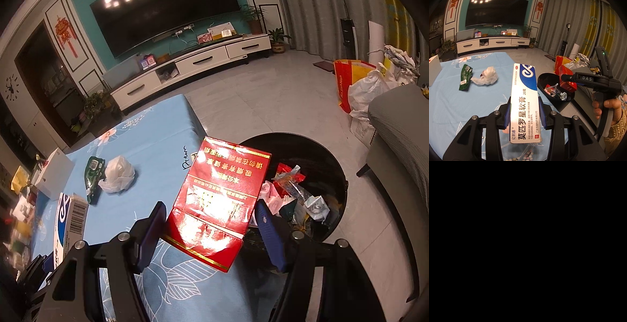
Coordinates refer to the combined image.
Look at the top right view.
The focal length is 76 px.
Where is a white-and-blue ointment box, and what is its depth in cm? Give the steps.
Location: (525, 102)
Endpoints: (510, 103), (538, 103)
Apparent size = 538 − 510 = 28 px
Actual size ≈ 3.9 cm
Distance from the camera = focal length × actual size ÷ apparent size = 76 × 3.9 ÷ 28 = 10.6 cm
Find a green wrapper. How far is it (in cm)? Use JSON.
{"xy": [465, 77], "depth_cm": 24.8}
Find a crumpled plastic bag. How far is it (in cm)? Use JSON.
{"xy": [487, 78], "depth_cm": 27.6}
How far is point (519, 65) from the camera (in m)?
0.14
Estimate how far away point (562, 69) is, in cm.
22.7
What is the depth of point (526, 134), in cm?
7.7
